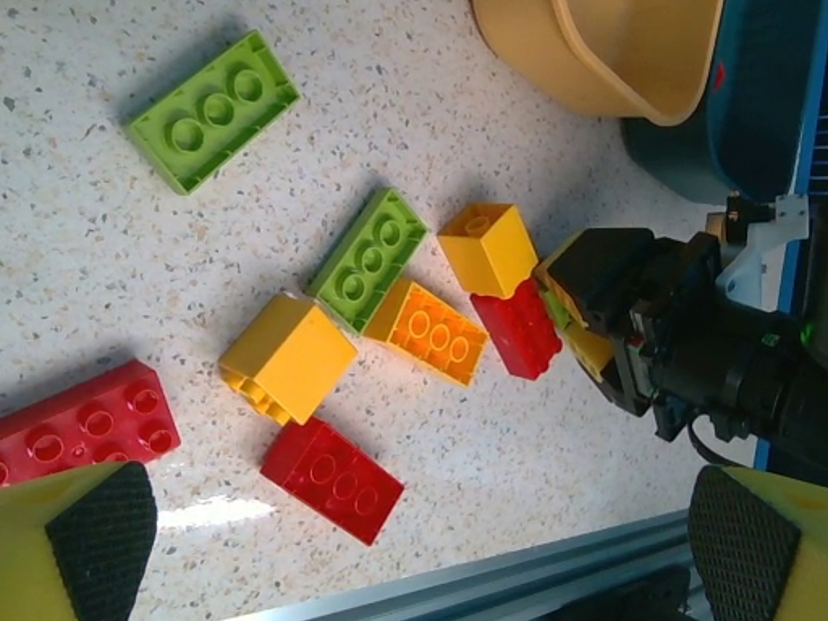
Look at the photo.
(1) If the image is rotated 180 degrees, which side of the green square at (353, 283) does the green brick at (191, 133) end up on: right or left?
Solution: right
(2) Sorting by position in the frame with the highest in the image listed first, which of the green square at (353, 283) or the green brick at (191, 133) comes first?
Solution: the green brick
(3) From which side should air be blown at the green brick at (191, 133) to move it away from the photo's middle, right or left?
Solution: right
